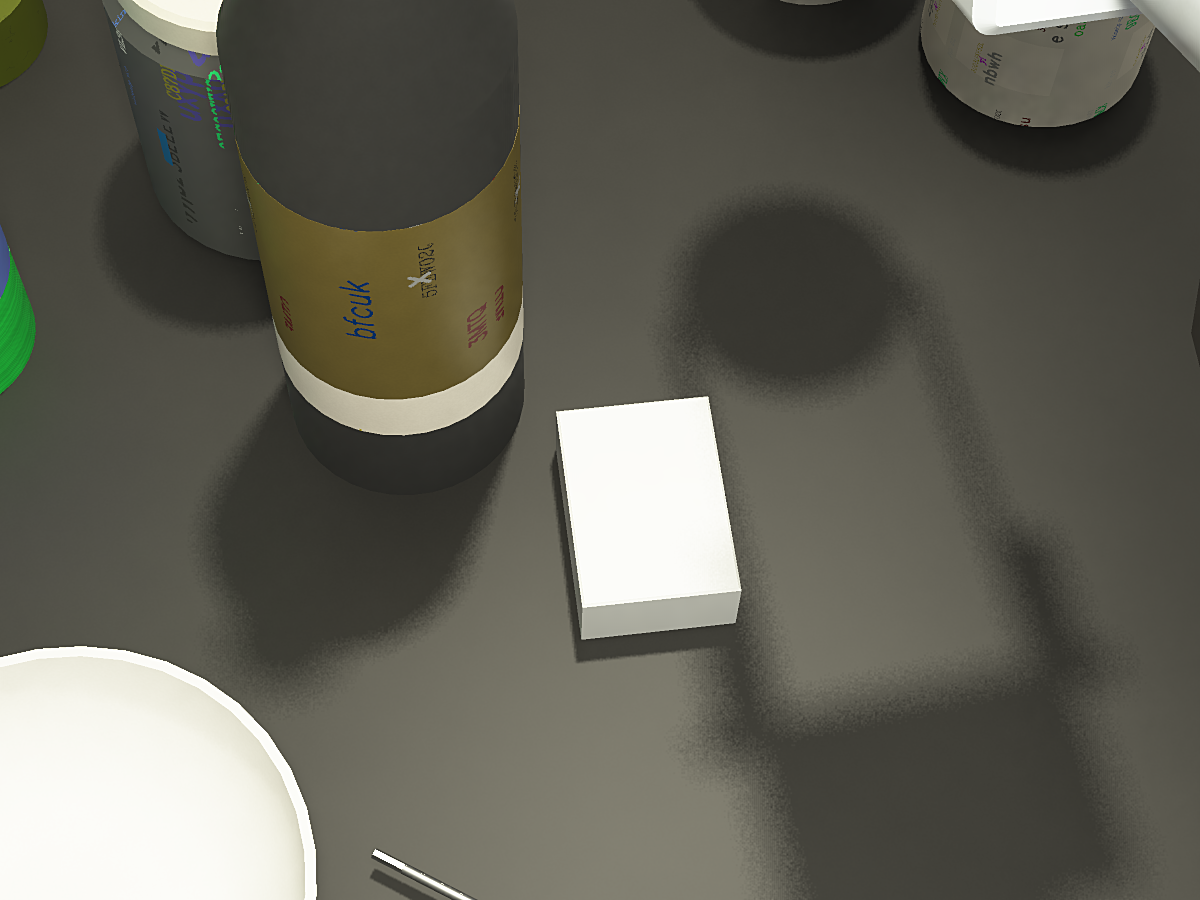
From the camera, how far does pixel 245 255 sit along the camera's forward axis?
2.419 ft

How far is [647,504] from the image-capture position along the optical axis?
2.221 feet

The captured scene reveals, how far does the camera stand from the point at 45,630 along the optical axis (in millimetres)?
681

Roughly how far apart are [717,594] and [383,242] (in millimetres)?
160

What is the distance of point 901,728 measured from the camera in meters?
0.672

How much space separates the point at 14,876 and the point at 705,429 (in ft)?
0.804

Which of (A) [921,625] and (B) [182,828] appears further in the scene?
(A) [921,625]

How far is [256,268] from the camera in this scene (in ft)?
2.443

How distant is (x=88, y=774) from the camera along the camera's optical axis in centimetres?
64.9

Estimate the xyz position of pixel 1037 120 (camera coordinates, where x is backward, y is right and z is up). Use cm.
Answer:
(-76.8, 15.2, 11.4)

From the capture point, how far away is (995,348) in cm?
73.6

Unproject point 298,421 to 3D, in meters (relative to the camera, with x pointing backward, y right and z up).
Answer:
(-0.705, -0.096, 0.009)

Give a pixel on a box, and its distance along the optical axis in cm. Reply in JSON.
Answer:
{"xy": [646, 518], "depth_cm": 67.5}

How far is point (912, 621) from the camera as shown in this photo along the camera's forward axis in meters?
0.688

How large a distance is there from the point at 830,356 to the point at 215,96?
217 mm

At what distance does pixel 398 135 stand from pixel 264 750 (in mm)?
183

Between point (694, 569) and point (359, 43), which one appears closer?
point (359, 43)

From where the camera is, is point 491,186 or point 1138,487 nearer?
point 491,186
